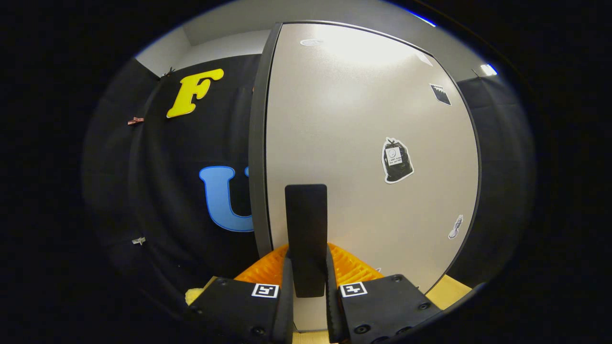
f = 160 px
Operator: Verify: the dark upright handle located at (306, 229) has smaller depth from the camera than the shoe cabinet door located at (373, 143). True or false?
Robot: true
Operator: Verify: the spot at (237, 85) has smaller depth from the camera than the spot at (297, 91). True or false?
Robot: false
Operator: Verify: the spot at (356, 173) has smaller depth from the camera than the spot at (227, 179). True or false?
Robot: true
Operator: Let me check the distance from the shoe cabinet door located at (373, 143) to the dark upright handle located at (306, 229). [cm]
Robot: 11cm
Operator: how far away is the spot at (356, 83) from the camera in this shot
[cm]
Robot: 14cm
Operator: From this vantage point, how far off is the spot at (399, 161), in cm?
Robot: 14cm
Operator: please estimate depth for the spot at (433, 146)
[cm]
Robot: 15cm
